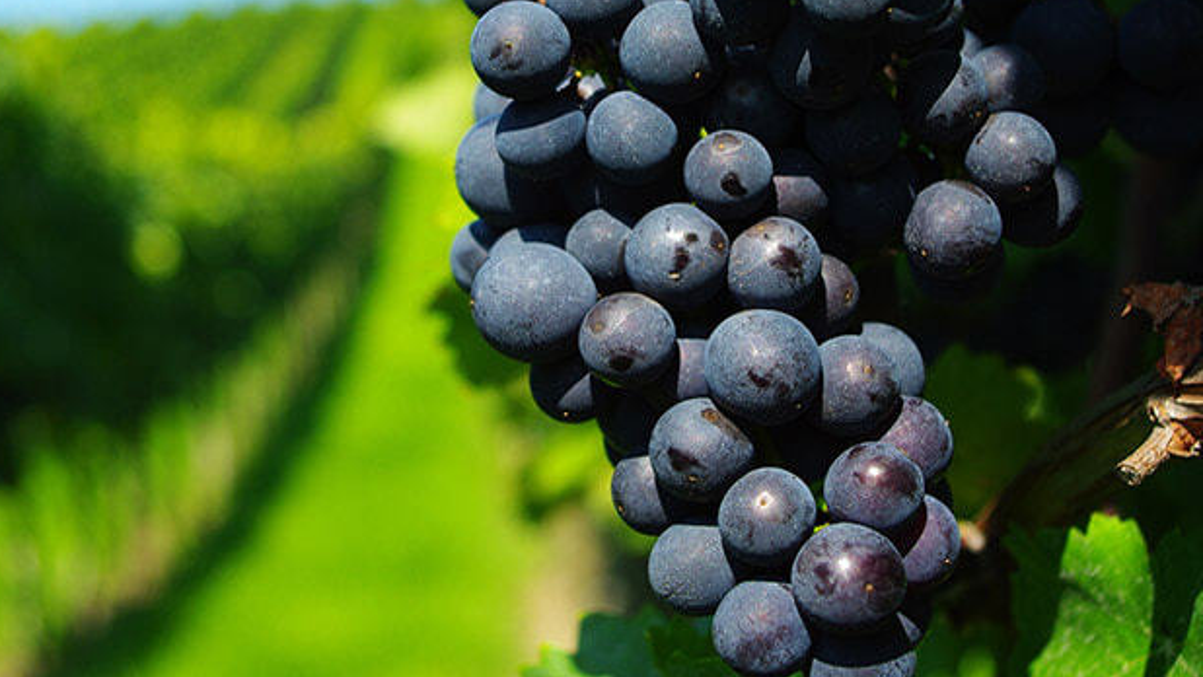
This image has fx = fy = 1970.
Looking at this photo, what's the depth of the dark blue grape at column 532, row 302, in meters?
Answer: 0.254 meters
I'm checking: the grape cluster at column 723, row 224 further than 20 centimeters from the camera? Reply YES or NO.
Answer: YES
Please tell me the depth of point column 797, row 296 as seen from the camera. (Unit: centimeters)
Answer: 24.7 centimeters
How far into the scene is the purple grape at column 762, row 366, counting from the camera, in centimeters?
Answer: 24.1 centimeters
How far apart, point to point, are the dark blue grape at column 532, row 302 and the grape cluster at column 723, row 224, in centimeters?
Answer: 2.7 centimeters
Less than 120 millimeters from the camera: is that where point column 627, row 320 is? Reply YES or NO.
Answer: NO
